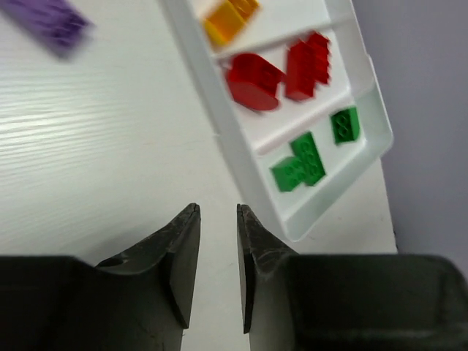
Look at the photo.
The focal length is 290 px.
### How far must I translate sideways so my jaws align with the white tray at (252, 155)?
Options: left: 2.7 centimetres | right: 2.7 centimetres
right: 2.7 centimetres

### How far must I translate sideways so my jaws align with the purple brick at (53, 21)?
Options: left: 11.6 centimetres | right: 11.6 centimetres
left: 11.6 centimetres

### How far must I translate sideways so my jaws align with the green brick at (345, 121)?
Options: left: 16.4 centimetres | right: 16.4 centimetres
right: 16.4 centimetres

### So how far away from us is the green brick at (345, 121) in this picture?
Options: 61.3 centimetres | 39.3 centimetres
39.3 centimetres

